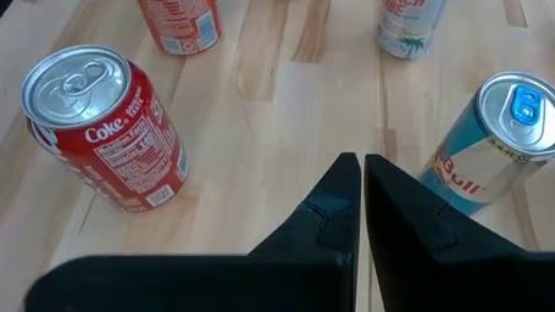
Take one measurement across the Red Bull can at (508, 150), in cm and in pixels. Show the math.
True span ~ 4.9 cm
Endpoints: (460, 114), (535, 171)
Apparent span = sqrt((535 - 460)**2 + (171 - 114)**2) = 94 px
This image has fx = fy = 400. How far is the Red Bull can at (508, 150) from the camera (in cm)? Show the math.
Depth = focal length * true span / apparent span = 400 * 4.9 / 94 = 20.9 cm
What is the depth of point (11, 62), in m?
0.356
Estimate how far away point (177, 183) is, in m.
0.290
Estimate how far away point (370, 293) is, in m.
0.277
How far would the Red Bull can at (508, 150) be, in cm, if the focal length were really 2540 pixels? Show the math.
Depth = focal length * true span / apparent span = 2540 * 4.9 / 94 = 132.4 cm
